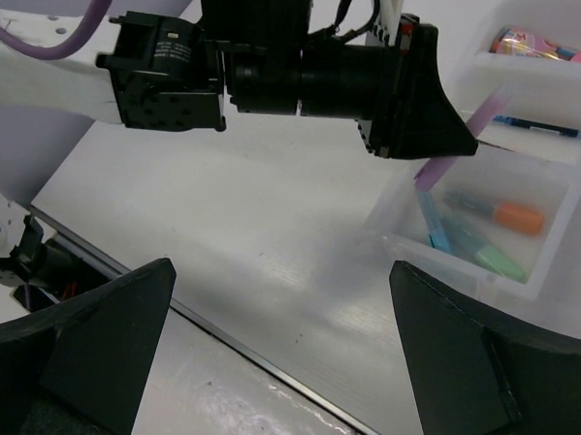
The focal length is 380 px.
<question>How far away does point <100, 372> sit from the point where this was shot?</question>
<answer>96 millimeters.</answer>
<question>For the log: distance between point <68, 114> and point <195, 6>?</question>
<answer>Looks like 387 millimeters.</answer>
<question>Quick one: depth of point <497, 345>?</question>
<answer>71 millimeters or so.</answer>
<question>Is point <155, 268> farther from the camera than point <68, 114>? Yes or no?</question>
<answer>no</answer>
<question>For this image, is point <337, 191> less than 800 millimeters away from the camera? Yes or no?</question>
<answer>yes</answer>
